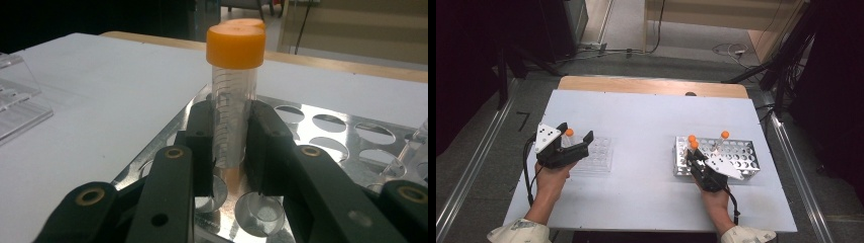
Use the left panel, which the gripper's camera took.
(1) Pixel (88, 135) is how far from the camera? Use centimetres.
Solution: Roughly 23.2 centimetres.
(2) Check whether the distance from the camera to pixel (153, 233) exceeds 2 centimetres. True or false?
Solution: true
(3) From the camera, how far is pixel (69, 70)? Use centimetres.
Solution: Somewhere near 36.1 centimetres.
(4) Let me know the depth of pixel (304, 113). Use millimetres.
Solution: I'd say 128 millimetres.
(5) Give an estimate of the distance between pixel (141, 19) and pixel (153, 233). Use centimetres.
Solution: Roughly 150.9 centimetres in a straight line.
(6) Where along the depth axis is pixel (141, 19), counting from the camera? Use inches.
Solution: 52.8 inches from the camera.
